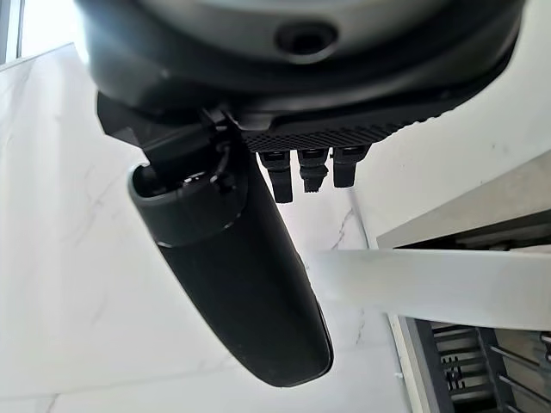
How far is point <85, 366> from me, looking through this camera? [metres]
Around 0.516 metres.

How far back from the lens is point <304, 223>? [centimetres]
Approximately 51.8 centimetres.

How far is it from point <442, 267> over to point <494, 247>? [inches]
Roughly 2.4 inches in a straight line.

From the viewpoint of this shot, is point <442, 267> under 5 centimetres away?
No.

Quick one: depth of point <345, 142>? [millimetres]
77 millimetres or so.

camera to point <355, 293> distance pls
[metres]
0.102 metres or so.

